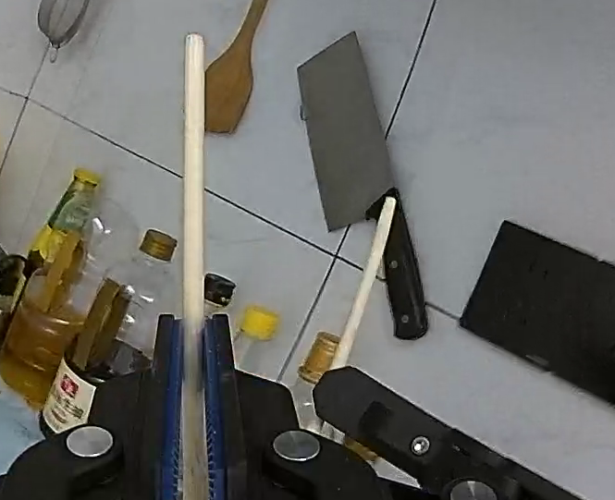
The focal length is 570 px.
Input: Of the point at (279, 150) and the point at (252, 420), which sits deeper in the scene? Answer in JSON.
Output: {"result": "point at (279, 150)"}
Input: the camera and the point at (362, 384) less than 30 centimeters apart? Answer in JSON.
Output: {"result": true}
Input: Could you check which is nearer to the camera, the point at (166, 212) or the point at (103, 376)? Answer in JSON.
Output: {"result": "point at (103, 376)"}
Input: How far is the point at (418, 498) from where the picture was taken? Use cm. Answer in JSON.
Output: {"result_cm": 8.1}
